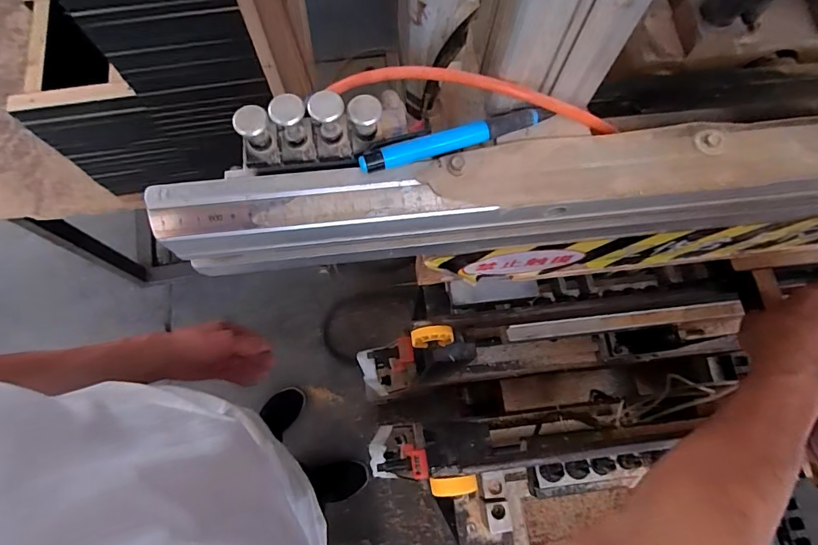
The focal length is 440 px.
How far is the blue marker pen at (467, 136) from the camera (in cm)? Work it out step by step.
Edges: (358, 165), (549, 113)
True size parallel to the image plane ≈ 11.7 cm
Apparent size = √((549 − 358)² + (165 − 113)²) = 198 px
Depth = focal length × true size ÷ apparent size = 440 × 11.7 ÷ 198 = 26.0 cm
